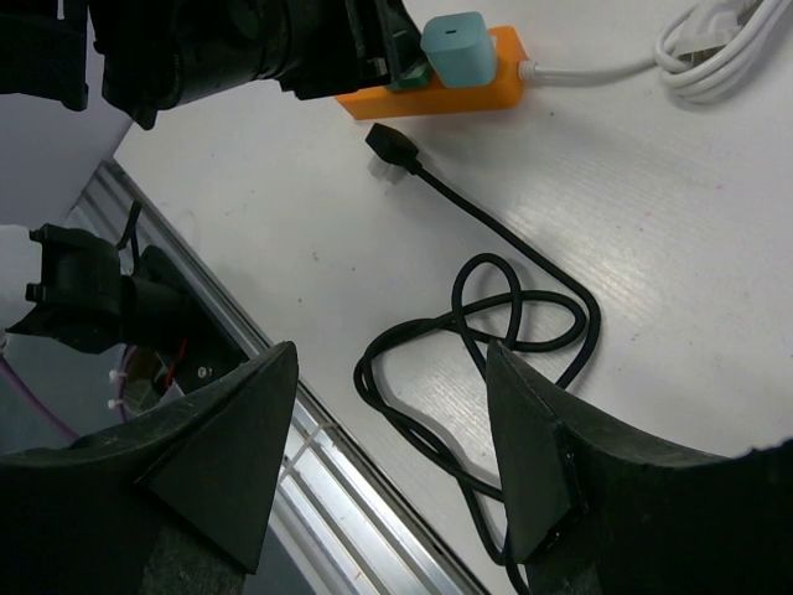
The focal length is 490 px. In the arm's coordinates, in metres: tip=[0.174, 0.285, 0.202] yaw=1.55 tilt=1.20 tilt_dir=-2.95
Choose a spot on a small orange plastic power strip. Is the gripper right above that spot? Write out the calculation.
Small orange plastic power strip: at (369, 104)
Where the gripper would land: (547, 395)
Gap right in the image: about -0.124 m
Gap up in the image: about 0.243 m
Image right, in the arm's axes = (cos(yaw), sin(yaw)) = (cos(1.55), sin(1.55)) = (0.021, 1.000)
Image up, in the arm's axes = (-sin(yaw), cos(yaw)) = (-1.000, 0.021)
Move = gap right * image right + gap up * image up = -0.124 * (0.021, 1.000) + 0.243 * (-1.000, 0.021) = (-0.246, -0.119) m
Goal = tip + move = (0.174, 0.285) + (-0.246, -0.119) = (-0.072, 0.166) m
Length of the move = sqrt((-0.246)^2 + (-0.119)^2) = 0.273 m
Lined up (within 0.02 m)? 0.273 >= 0.02, so no
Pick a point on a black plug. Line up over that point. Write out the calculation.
Black plug: at (387, 141)
Where the gripper would land: (547, 395)
Gap right in the image: about -0.099 m
Gap up in the image: about 0.194 m
Image right, in the arm's axes = (cos(yaw), sin(yaw)) = (cos(1.55), sin(1.55)) = (0.021, 1.000)
Image up, in the arm's axes = (-sin(yaw), cos(yaw)) = (-1.000, 0.021)
Move = gap right * image right + gap up * image up = -0.099 * (0.021, 1.000) + 0.194 * (-1.000, 0.021) = (-0.196, -0.095) m
Goal = tip + move = (0.174, 0.285) + (-0.196, -0.095) = (-0.022, 0.190) m
Length of the move = sqrt((-0.196)^2 + (-0.095)^2) = 0.218 m
Lined up before moving (within 0.02 m)? 0.218 >= 0.02, so no
